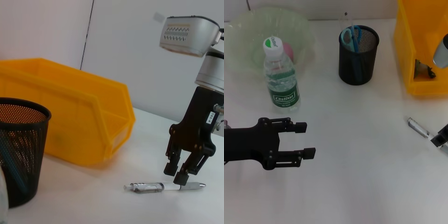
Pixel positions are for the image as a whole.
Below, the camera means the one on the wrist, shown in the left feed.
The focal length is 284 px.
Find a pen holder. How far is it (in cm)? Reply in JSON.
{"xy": [16, 154], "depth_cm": 29.0}
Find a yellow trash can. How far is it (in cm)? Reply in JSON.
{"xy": [86, 117], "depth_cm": 40.0}
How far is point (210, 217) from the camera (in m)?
0.397
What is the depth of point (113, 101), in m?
0.519
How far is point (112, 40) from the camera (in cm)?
83.6
